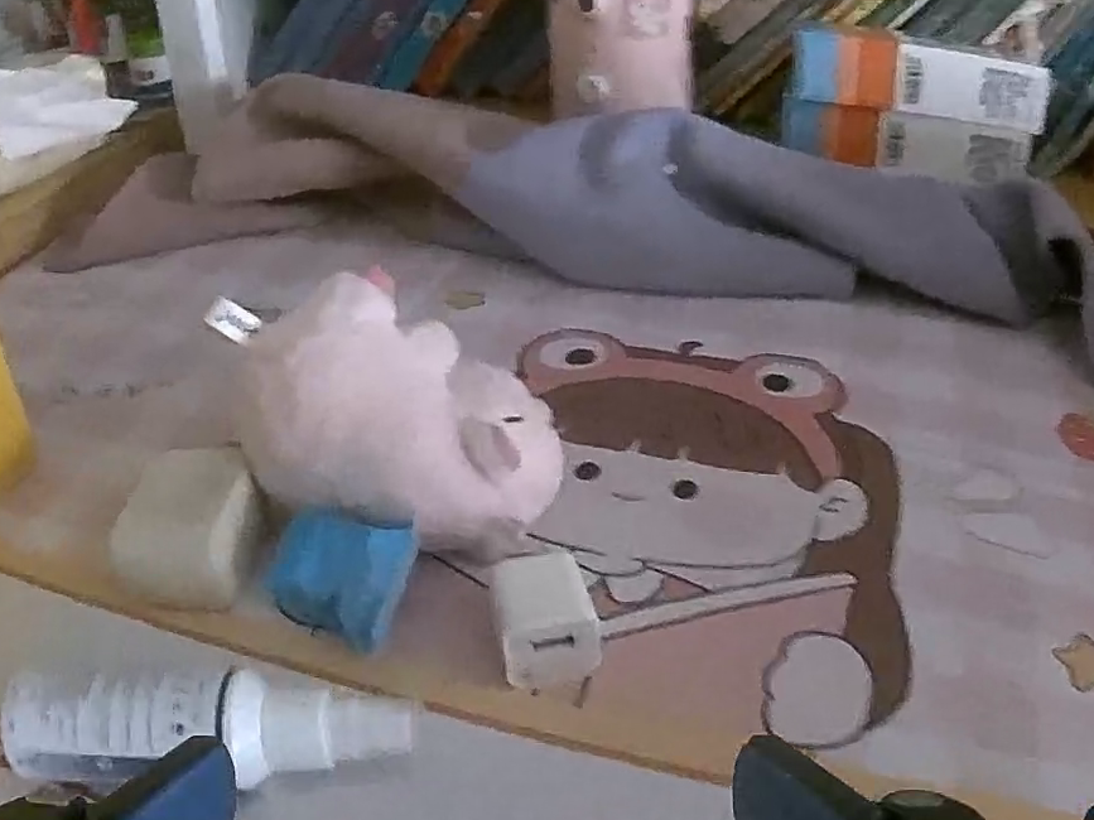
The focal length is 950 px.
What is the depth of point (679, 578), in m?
0.303
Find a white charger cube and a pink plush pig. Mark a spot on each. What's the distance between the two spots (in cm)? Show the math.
White charger cube: at (547, 620), depth ≈ 26.2 cm
Pink plush pig: at (386, 429), depth ≈ 28.6 cm
Offset across the image ≈ 7.3 cm
Depth offset = 28.6 - 26.2 = 2.4 cm
Straight-line distance = √(offset across the image² + depth offset²) = √(7.3² + 2.4²) = 7.7 cm
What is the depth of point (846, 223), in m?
0.428
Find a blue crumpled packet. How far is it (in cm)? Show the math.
Pixel: (340, 574)
Edges: (313, 630), (363, 520)
Apparent span = √((363 - 313)² + (630 - 520)²) = 121 px
True span ≈ 3.9 cm
Distance from the camera = focal length · true span / apparent span = 950 · 3.9 / 121 = 30.6 cm
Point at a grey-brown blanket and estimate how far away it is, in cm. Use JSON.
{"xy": [640, 192], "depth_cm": 43.7}
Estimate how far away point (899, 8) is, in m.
0.459
